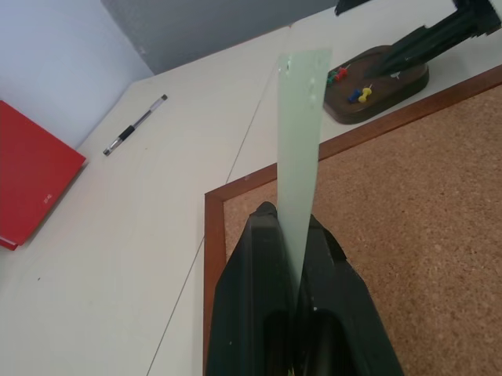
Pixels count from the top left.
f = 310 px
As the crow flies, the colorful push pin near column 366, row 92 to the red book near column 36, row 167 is 46 centimetres.
